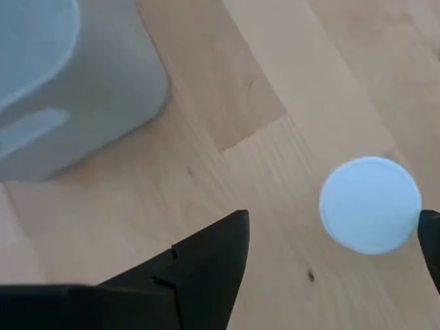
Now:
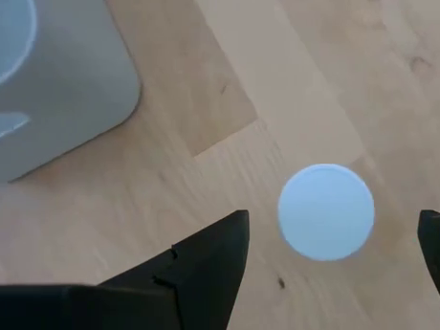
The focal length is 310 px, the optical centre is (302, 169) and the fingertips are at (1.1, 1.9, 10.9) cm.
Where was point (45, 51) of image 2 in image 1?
[86, 51]
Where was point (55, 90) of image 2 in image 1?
[92, 88]
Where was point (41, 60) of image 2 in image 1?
[82, 60]
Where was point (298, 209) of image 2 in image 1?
[344, 198]
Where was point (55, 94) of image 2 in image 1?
[93, 92]
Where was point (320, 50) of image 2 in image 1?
[348, 45]
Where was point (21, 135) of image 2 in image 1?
[58, 132]
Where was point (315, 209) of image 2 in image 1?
[361, 198]
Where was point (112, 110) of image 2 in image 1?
[141, 106]
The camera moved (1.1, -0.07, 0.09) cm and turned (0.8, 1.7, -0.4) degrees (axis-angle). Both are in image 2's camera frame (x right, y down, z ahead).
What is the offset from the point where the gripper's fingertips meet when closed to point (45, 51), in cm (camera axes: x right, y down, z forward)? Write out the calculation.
Same point in image 1: (86, 51)
Lens distortion: small
With the camera's turn undone = (86, 51) rotated by (-0.8, -1.7, 0.4) degrees = (74, 52)
Parallax in x = 74 − 45 = 29 px
Pixels from centre = 74 − 302 = -228 px
Depth = (focal length × move right − pixels from centre × move ahead) ÷ parallax = (310 × 1.1 − (-228) × 0.09) ÷ 29 = (341 − (-20.52)) ÷ 29 = 361.52 ÷ 29 = 12.5 cm
Right of the camera = (x − centre x) × depth ÷ focal length = (45 − 302) × 12.5 ÷ 310 = -10.4 cm
Down from the camera = (y − centre y) × depth ÷ focal length = (51 − 169) × 12.5 ÷ 310 = -4.8 cm
From the fingertips = (right, down, depth) − fingertips = (-10.4, -4.8, 12.5) − (1.1, 1.9, 10.9) = (-11.5, -6.7, 1.6) cm
Would the fingertips close on that exact spot? no
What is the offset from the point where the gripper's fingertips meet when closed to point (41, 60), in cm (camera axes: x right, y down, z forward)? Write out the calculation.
Same point in image 1: (82, 60)
Lens distortion: small
With the camera's turn undone = (82, 60) rotated by (-0.8, -1.7, 0.4) degrees = (70, 61)
Parallax in x = 70 − 41 = 29 px
Pixels from centre = 70 − 302 = -232 px
Depth = (focal length × move right − pixels from centre × move ahead) ÷ parallax = (310 × 1.1 − (-232) × 0.09) ÷ 29 = (341 − (-20.88)) ÷ 29 = 361.88 ÷ 29 = 12.5 cm
Right of the camera ≈ -10.7 cm
Down from the camera ≈ -4.4 cm
From the fingertips = (right, down, depth) − fingertips = (-10.7, -4.4, 12.5) − (1.1, 1.9, 10.9) = (-11.8, -6.3, 1.6) cm
Would the fingertips close on that exact spot? no
